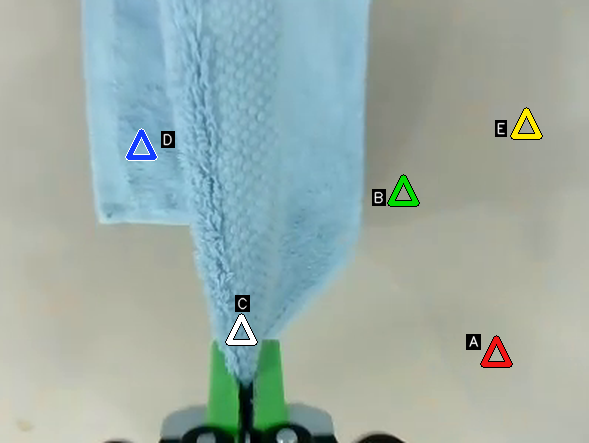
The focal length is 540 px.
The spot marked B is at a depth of 29.1 cm.
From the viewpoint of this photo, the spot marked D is 28.8 cm away.
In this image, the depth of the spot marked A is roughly 32.2 cm.
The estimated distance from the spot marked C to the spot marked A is 23.9 cm.
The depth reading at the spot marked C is 13.9 cm.
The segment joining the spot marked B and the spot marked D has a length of 14.7 cm.
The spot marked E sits 27.1 cm from the camera.
